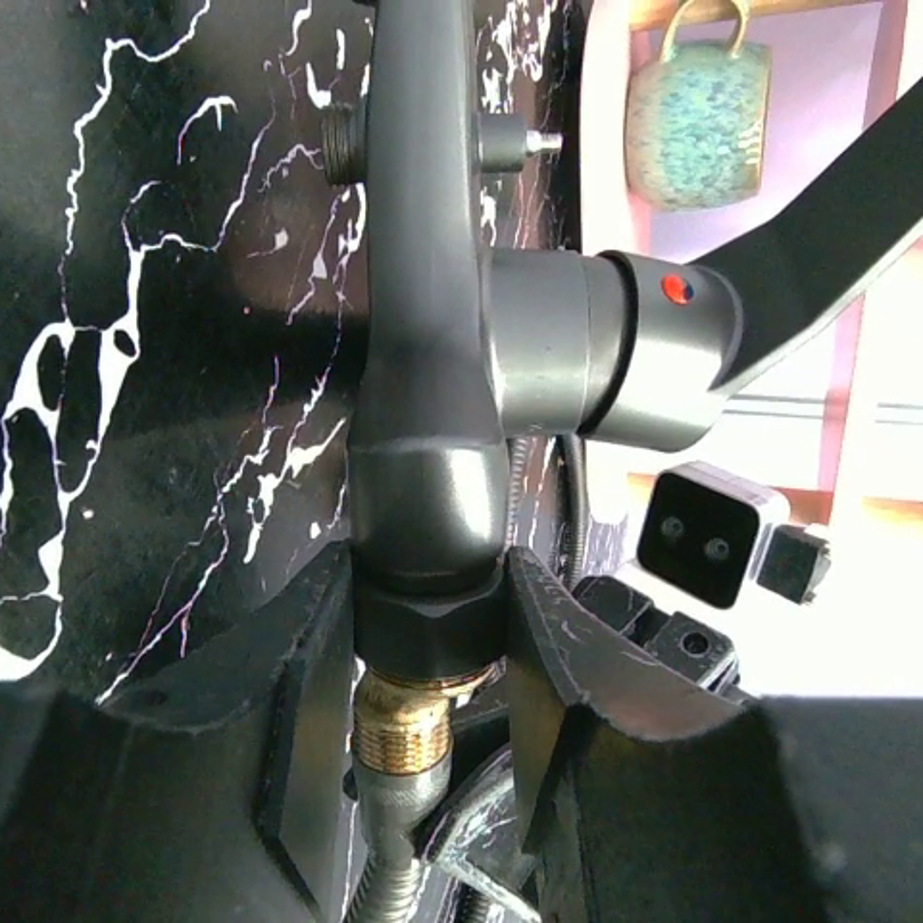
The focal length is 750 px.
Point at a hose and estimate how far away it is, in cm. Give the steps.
Location: (385, 895)
Edge pixels: (358, 888), (416, 895)
Apparent size = √((416 − 358)² + (895 − 888)²) = 58 px
Real size ≈ 1.3 cm
Distance from the camera = focal length × real size / apparent size = 750 × 1.3 / 58 = 16.8 cm
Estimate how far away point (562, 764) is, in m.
0.084
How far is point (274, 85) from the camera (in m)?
0.202
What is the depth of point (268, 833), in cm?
7.4
